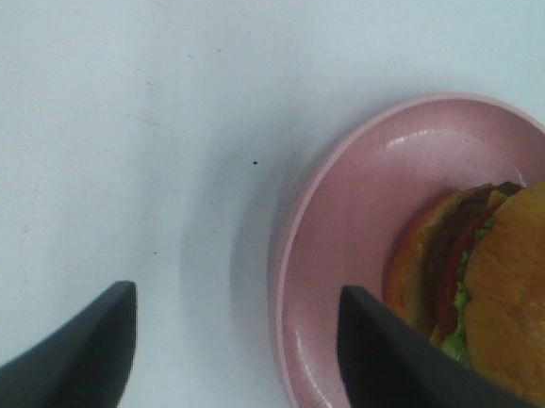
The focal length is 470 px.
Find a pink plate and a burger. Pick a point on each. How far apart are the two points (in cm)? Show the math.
Pink plate: at (356, 213), depth ≈ 24.5 cm
Burger: at (500, 285), depth ≈ 19.0 cm
Difference in the image plane ≈ 5.1 cm
Depth difference = 24.5 - 19.0 = 5.5 cm
Straight-line distance = sqrt(difference in the image plane^2 + depth difference^2) = sqrt(5.1^2 + 5.5^2) = 7.5 cm
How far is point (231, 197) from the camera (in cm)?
22.8
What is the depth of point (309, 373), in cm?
24.0
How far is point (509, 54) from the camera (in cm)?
27.7
